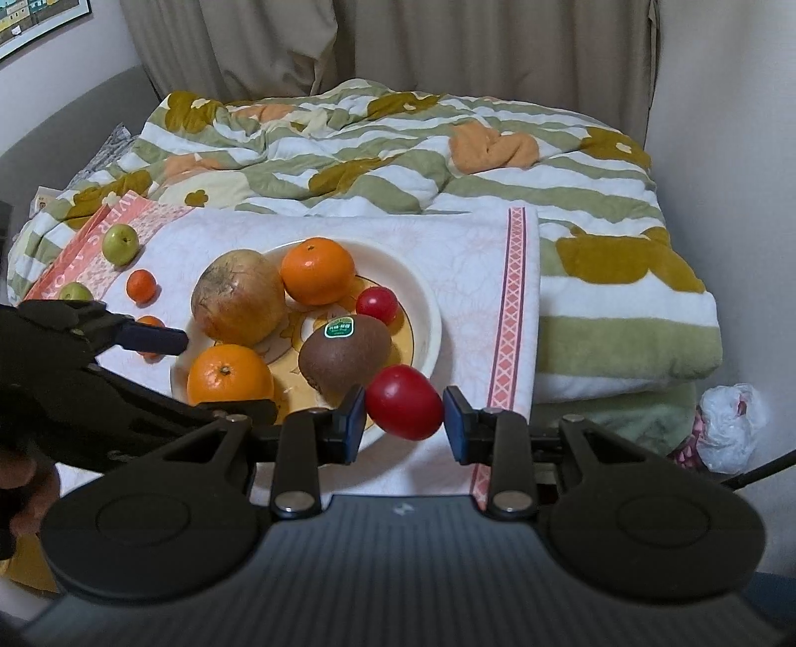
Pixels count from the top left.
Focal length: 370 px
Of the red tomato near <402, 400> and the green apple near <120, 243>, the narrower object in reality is the red tomato.
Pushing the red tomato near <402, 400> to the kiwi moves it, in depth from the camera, farther
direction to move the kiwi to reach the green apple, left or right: left
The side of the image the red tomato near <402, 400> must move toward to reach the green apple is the left.
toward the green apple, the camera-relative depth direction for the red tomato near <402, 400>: farther
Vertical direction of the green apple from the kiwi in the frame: up
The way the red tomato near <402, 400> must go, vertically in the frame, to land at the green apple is up.
